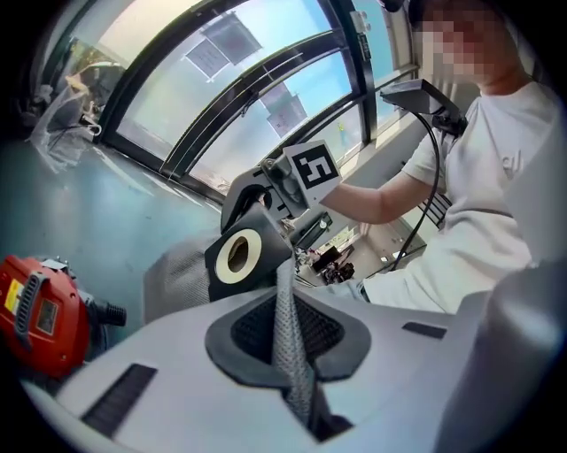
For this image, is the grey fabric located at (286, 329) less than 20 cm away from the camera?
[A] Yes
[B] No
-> A
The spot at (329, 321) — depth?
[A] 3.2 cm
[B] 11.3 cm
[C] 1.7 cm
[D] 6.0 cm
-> D
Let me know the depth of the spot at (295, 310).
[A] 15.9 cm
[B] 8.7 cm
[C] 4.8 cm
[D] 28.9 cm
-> B
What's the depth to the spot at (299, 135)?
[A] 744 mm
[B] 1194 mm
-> B
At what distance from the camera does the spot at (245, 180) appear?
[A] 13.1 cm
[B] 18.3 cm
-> B
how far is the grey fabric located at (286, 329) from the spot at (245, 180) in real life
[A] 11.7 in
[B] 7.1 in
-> B
